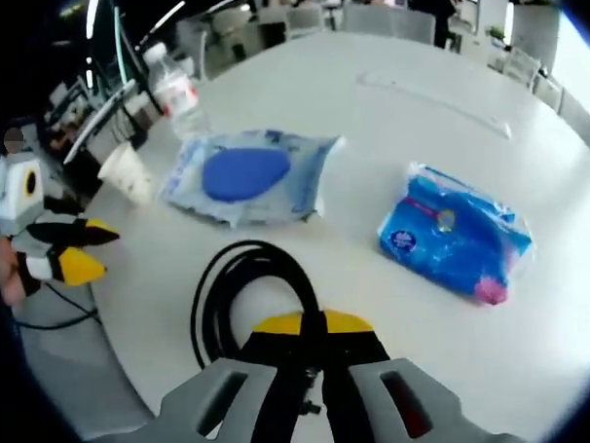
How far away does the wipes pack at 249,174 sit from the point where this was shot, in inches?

~8.0 inches

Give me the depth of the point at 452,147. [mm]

~184 millimeters

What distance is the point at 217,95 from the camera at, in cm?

~38.3 centimeters

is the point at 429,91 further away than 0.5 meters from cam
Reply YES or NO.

NO

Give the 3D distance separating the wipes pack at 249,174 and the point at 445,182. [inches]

~7.9 inches

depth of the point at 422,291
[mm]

~126 millimeters

